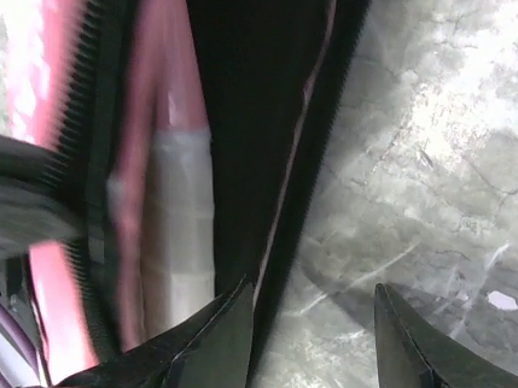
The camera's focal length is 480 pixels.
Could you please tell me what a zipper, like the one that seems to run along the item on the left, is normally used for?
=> Opening and closing fabric items
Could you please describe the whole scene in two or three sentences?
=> A pink and black item, which looks like a fabric bag or case with a zipper, lies along the left side of the view, with a translucent whitish part showing in it. It rests on a grey, marbled surface with pale veins. Two dark gripper fingers reach in from the bottom edge, and a blurry dark shape is close to the camera at the left.
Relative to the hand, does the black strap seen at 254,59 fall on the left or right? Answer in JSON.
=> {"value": "left"}
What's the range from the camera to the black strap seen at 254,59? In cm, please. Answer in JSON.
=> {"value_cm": 13.3}
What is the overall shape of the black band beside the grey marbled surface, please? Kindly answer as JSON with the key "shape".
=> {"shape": "long strip"}
